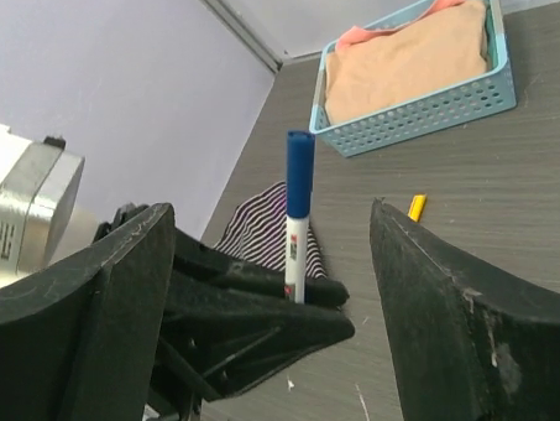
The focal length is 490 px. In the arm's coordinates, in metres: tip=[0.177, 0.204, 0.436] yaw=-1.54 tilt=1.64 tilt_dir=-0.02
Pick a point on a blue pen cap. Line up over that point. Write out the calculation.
Blue pen cap: at (299, 140)
Going straight down, the gripper lands: below the picture
Error right in the picture ≈ -0.001 m
Error up in the picture ≈ 0.048 m
Picture right, in the arm's axes = (cos(yaw), sin(yaw)) = (cos(-1.54), sin(-1.54)) = (0.031, -1.000)
Picture up, in the arm's axes = (-sin(yaw), cos(yaw)) = (1.000, 0.031)
Move = error right × picture right + error up × picture up = -0.001 × (0.031, -1.000) + 0.048 × (1.000, 0.031) = (0.048, 0.002) m
Target = tip + move = (0.177, 0.204) + (0.048, 0.002) = (0.225, 0.206) m
Length of the move = √(0.048² + 0.002²) = 0.048 m
Lined up before the move (within 0.02 m)? 0.048 ≥ 0.02, so no
